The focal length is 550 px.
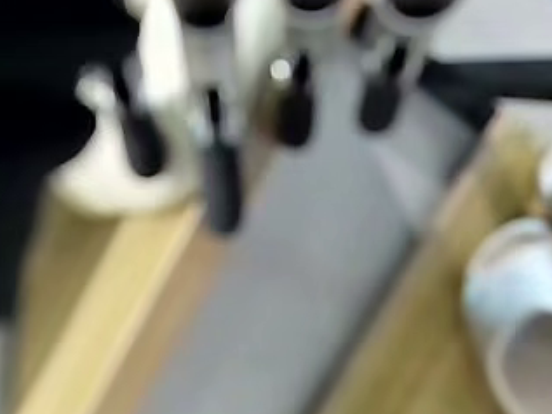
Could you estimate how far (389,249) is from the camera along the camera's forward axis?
54.8 cm

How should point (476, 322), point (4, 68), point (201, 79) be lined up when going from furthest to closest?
point (476, 322), point (201, 79), point (4, 68)

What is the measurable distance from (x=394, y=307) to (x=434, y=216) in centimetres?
10.1

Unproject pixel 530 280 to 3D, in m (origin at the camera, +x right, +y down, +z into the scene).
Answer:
(0.178, 0.052, 0.387)

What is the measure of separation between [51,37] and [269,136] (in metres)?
0.14

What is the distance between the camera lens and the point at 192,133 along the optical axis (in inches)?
7.54

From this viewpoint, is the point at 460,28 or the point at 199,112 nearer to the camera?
the point at 199,112

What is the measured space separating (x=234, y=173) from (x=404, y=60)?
2.68 inches

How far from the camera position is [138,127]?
0.18 m

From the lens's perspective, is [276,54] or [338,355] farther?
[338,355]

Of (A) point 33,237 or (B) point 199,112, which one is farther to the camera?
(B) point 199,112

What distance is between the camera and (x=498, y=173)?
1.604 ft

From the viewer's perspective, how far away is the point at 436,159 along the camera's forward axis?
1.738 feet

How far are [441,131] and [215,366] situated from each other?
315 mm

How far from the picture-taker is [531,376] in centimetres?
39.5

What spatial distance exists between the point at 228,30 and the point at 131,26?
0.06m

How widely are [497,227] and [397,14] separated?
16.51 inches

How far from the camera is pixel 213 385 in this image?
54.6 cm

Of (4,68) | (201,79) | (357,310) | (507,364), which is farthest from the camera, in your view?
(357,310)

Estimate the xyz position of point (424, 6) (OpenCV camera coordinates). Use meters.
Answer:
(0.029, -0.039, 0.111)

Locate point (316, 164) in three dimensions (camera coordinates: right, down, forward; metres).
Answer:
(0.037, -0.039, 0.512)

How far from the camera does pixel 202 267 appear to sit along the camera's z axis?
0.21 metres

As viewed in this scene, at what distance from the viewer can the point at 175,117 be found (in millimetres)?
207
